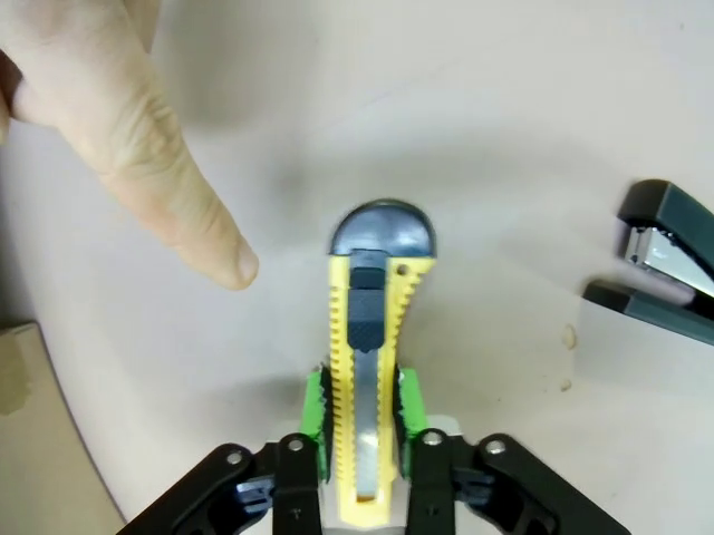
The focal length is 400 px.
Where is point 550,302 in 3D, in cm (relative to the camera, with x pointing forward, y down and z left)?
(14.9, 1.0, -7.7)

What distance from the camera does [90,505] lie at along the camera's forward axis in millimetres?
162

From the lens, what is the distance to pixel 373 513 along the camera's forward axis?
15.7 cm

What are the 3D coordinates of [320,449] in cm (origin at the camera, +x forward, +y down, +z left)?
(10.9, 4.9, 1.1)

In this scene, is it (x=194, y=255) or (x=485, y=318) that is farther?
(x=485, y=318)

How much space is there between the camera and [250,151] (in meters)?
0.143

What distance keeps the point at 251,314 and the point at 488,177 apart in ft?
0.341

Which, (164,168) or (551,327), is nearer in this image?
(164,168)

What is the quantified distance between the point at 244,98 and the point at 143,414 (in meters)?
0.148

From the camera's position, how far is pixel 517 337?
0.501 feet

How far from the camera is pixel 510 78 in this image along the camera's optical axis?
0.436 ft

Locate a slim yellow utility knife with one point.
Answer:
[368,369]

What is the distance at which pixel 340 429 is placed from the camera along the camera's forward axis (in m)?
0.149

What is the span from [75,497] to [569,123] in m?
0.290

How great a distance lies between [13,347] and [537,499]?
21.6 centimetres

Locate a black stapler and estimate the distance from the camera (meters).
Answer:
(669, 262), 0.124 meters

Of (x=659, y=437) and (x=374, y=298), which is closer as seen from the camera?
(x=374, y=298)

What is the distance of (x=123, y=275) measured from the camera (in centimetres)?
15.5

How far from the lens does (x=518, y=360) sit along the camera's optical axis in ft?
0.507
